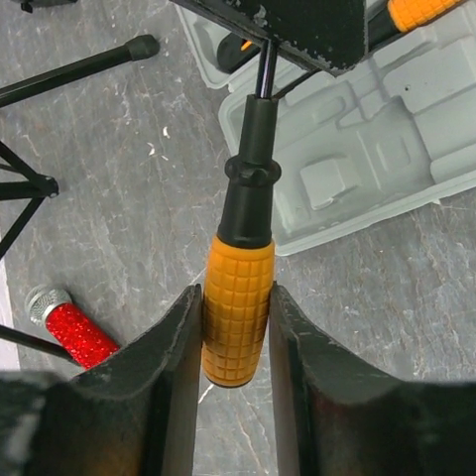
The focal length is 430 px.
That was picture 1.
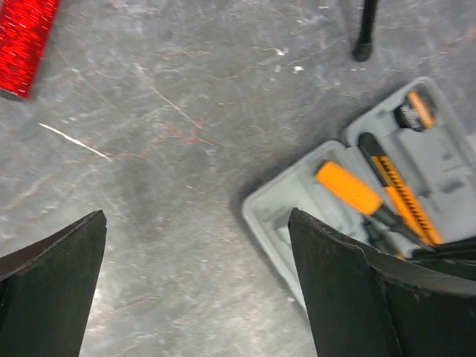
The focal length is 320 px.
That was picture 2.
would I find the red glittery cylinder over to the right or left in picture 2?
left
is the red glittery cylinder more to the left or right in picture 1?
left
